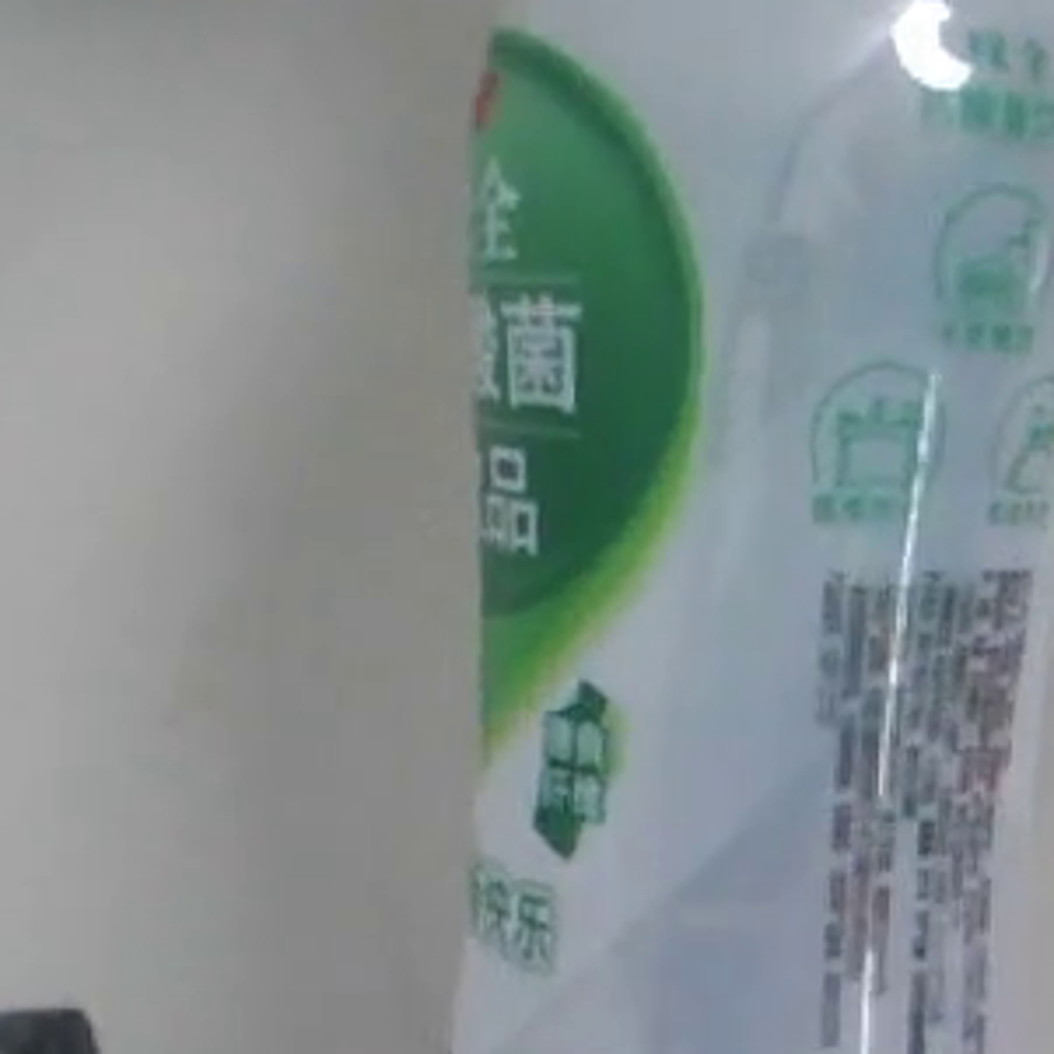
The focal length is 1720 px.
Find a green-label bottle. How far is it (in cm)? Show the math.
Pixel: (761, 733)
Edge pixels: (482, 696), (1031, 720)
Apparent size = √((1031 − 482)² + (720 − 696)²) = 550 px
True size ≈ 5.1 cm
Distance = focal length × true size ÷ apparent size = 1720 × 5.1 ÷ 550 = 15.9 cm
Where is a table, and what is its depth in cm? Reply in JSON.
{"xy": [33, 453], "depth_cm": 21.7}
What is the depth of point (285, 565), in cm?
21.6
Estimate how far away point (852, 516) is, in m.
0.144
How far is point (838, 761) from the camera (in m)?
0.148
